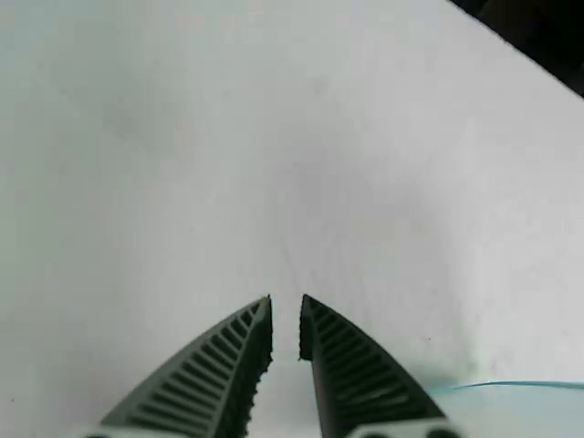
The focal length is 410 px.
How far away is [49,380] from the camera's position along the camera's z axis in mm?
306

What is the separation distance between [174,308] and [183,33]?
250 mm

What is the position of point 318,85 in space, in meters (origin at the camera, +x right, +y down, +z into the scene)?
(0.025, -0.127, 0.384)

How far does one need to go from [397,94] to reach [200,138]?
0.187 m

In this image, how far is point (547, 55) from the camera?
3.903ft

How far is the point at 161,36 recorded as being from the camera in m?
0.381

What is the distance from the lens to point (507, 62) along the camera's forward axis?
1.330ft

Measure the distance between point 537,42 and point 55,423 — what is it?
1417 mm

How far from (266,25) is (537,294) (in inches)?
13.55

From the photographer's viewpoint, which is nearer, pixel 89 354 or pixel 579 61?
pixel 89 354

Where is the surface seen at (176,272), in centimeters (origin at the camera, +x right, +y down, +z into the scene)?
(-9.3, 4.1, 33.4)

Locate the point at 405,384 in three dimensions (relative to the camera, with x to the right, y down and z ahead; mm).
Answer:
(26, 37, 93)

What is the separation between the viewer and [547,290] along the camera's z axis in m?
0.356

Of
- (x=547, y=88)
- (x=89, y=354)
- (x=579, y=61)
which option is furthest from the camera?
(x=579, y=61)

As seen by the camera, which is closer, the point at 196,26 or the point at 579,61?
the point at 196,26

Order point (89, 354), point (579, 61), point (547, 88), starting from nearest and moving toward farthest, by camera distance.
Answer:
point (89, 354) < point (547, 88) < point (579, 61)

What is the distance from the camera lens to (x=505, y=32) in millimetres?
1284

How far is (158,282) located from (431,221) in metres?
0.237

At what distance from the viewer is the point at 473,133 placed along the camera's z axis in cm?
38.5

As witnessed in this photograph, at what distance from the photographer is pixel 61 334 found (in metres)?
0.315

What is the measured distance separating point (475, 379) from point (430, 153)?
0.639 feet

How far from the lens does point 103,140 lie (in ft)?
1.161
